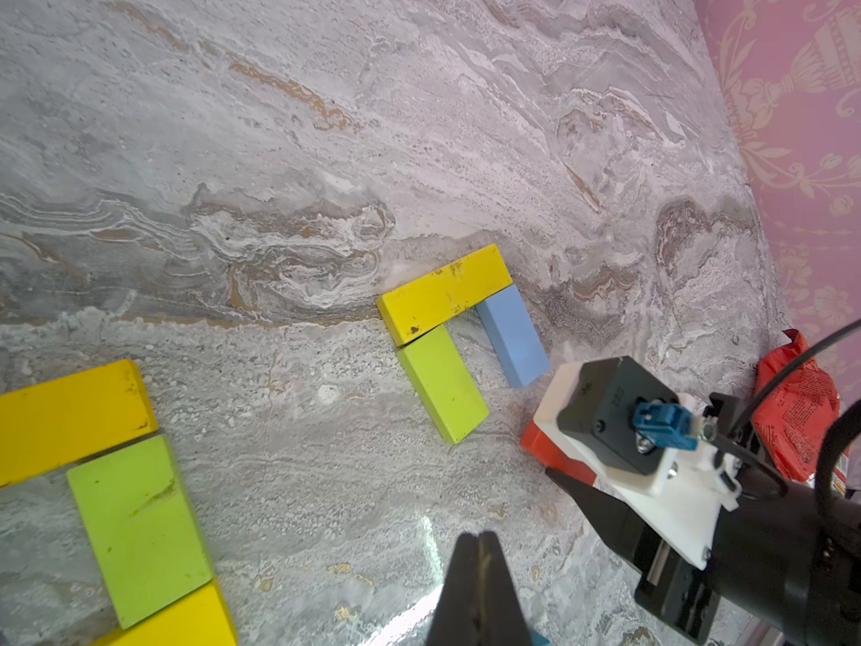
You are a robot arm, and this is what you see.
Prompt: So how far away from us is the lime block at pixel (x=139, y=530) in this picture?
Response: Around 15.2 cm.

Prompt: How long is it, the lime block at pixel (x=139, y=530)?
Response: It's about 6.0 cm long.

